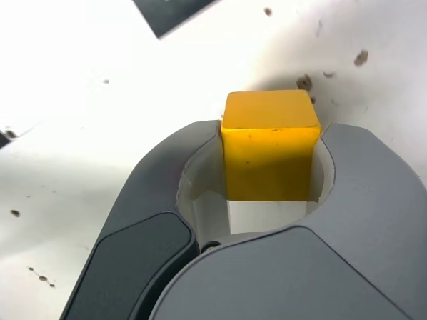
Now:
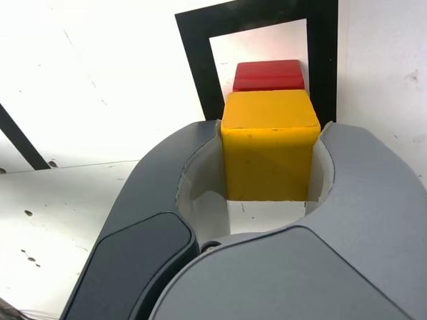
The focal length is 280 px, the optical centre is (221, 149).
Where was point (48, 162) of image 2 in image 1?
[5, 133]
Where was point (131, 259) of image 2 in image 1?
on the gripper
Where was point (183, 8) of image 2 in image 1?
out of view
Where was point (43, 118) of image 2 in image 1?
out of view
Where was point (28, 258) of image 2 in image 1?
[40, 278]
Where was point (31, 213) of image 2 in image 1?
[18, 213]
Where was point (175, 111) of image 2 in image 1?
[97, 2]
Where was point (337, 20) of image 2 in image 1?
out of view
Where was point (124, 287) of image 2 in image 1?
on the gripper
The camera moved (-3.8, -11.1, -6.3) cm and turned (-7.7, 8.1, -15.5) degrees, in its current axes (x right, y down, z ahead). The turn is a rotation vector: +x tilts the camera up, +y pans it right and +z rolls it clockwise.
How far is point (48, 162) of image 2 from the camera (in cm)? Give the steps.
In image 1: (5, 133)
Lens distortion: small
Without the rotation = (5, 133) rotated by (7.7, -8.1, 15.5) degrees = (-55, 17)
Disparity in y = 17 - 162 = -145 px
Pixels from centre = 17 - 149 = -132 px
Depth = (focal length * move down - pixels from centre * move ahead) / disparity = (280 * (-11.1) - (-132) * (-6.3)) / (-145) = (-3108 - 831.6) / (-145) = -3939.6 / (-145) = 27.2 cm
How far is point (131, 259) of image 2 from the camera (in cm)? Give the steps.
In image 1: it moves with the camera, so can't triangulate
Depth by eye ≈ 6.5 cm
